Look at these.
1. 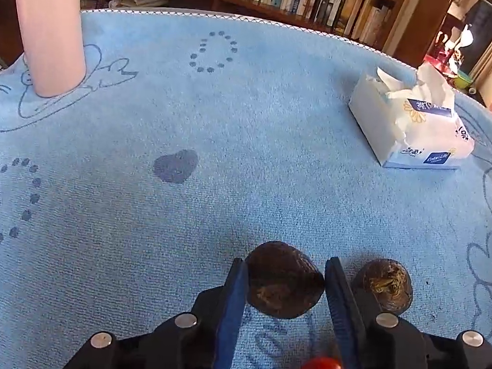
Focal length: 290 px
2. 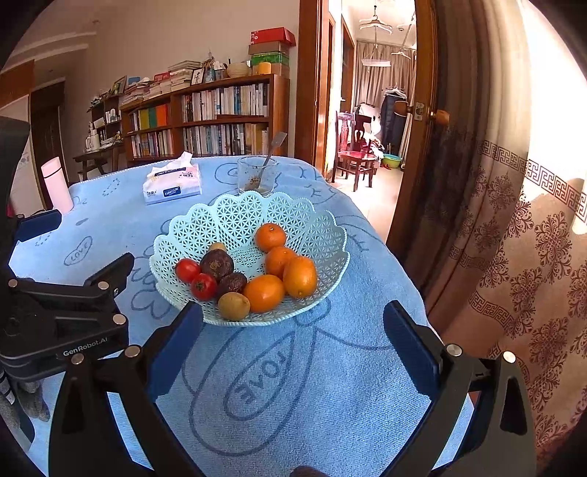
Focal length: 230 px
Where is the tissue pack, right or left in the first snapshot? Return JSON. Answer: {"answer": "right"}
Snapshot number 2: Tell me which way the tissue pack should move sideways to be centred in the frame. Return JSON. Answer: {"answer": "right"}
